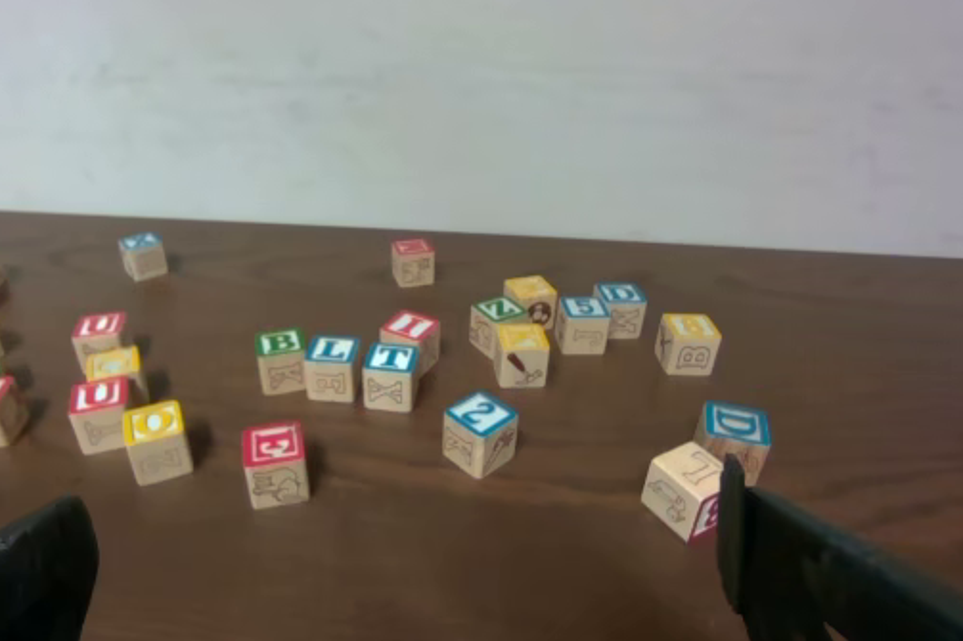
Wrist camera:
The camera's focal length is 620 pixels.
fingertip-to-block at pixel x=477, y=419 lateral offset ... 4 cm right
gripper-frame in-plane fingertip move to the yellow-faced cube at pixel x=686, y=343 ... 18 cm right, 10 cm down
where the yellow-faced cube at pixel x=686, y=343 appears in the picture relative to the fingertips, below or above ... above
